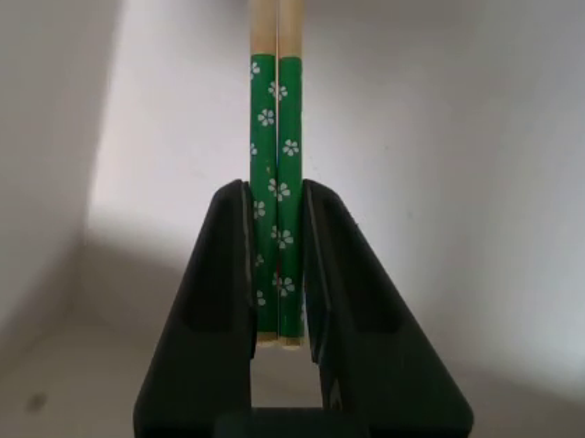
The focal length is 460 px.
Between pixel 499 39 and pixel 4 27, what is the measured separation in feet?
0.75

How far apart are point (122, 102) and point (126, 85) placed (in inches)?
0.41

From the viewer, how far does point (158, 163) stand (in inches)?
10.71

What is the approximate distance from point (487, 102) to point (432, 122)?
0.03 meters

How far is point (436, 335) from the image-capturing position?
0.29 m

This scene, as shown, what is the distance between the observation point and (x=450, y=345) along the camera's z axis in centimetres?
29.0

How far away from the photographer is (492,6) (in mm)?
231

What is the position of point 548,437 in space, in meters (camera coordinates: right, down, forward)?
(0.153, 0.132, 0.297)

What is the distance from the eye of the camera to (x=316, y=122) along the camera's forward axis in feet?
0.84

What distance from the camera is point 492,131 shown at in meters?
0.25

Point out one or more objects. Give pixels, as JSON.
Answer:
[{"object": "chopsticks", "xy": [284, 95]}]

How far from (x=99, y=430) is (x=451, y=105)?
0.25 meters

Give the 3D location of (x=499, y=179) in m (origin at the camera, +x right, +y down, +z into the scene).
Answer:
(0.109, -0.021, 0.255)

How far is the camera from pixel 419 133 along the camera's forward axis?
25.2 cm

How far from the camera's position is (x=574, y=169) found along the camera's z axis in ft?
0.82
